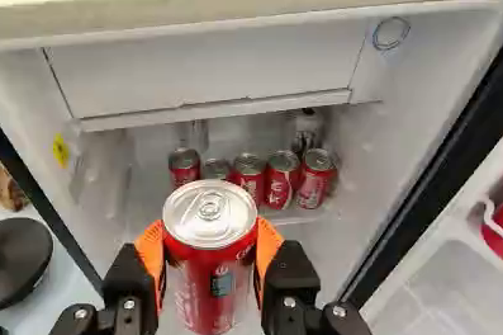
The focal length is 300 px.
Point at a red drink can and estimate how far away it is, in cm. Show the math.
Pixel: (284, 163)
Opposite edges: (283, 151), (283, 208)
Size in pixels = 208 - 151 = 57 px
Physical size ≈ 10.5 cm
Depth = focal length × physical size / size in pixels = 300 × 10.5 / 57 = 55.3 cm
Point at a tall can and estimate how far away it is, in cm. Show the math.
Pixel: (250, 168)
Opposite edges: (232, 178), (263, 179)
Size in pixels = √((263 - 232)² + (179 - 178)²) = 31 px
Physical size ≈ 5.2 cm
Depth = focal length × physical size / size in pixels = 300 × 5.2 / 31 = 50.3 cm
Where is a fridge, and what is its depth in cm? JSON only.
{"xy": [492, 53], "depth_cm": 24.9}
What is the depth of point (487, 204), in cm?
23.4
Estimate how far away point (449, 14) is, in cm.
26.9
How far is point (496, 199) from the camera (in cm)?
23.2
